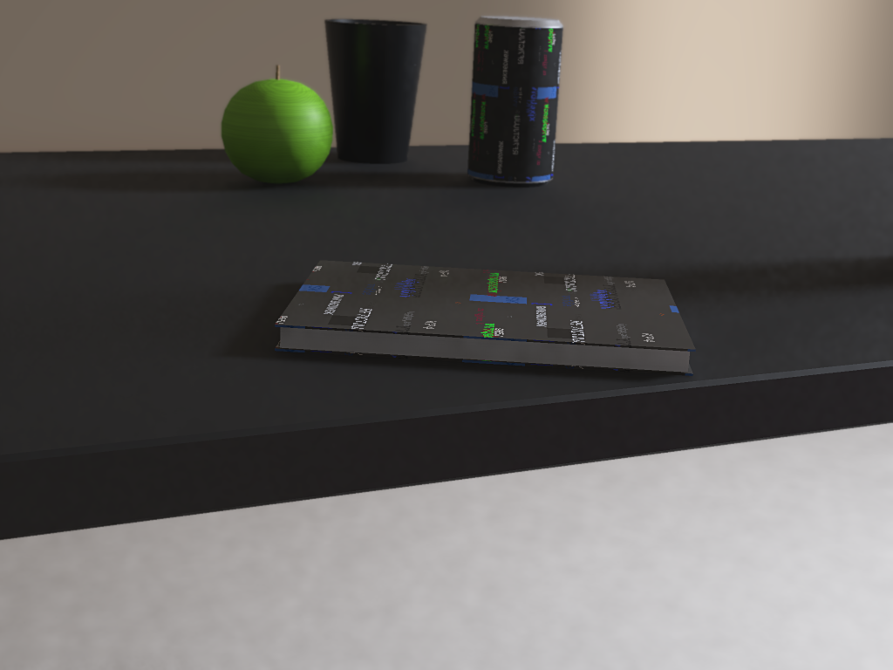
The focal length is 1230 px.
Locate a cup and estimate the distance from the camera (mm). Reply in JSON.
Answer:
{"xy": [374, 86], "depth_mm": 976}

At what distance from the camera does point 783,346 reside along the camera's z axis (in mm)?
551

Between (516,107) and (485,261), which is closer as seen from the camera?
(485,261)

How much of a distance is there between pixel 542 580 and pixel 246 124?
1.514 metres

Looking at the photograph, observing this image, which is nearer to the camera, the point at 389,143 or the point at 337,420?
the point at 337,420

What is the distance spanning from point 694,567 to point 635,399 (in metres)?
1.886

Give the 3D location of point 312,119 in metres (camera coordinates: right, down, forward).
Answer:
(-0.094, -0.151, 0.861)

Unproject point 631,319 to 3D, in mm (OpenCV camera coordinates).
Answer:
(82, -7, 540)

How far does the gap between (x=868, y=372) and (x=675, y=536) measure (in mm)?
1936

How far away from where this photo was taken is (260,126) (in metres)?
0.849

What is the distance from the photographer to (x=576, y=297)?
57.3 cm

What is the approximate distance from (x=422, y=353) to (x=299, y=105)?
0.396 metres

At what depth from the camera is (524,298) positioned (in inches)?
22.32

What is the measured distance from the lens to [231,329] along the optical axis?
1.771ft

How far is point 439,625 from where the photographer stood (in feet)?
6.708

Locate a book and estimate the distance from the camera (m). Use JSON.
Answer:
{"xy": [487, 317], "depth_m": 0.533}

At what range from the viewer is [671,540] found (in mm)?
2393

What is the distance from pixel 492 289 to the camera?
581mm

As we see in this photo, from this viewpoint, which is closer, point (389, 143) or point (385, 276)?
point (385, 276)
